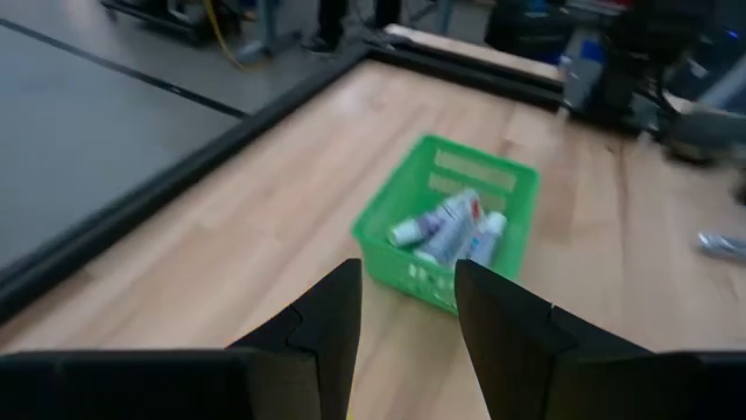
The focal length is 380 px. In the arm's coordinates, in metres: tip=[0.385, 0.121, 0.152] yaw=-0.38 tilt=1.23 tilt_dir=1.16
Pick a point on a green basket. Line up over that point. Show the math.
Green basket: at (449, 222)
Where the gripper would land: below the picture
Offset right in the picture ≈ 0.063 m
Offset up in the picture ≈ 0.168 m
Picture right, in the arm's axes = (cos(yaw), sin(yaw)) = (cos(-0.38), sin(-0.38)) = (0.929, -0.371)
Picture up, in the arm's axes = (-sin(yaw), cos(yaw)) = (0.371, 0.929)
Move = offset right * picture right + offset up * picture up = 0.063 * (0.929, -0.371) + 0.168 * (0.371, 0.929) = (0.121, 0.133) m
Goal = tip + move = (0.385, 0.121) + (0.121, 0.133) = (0.506, 0.254) m
Distance to move = sqrt(0.121^2 + 0.133^2) = 0.180 m
Lined up before the move (within 0.02 m)? 0.180 >= 0.02, so no
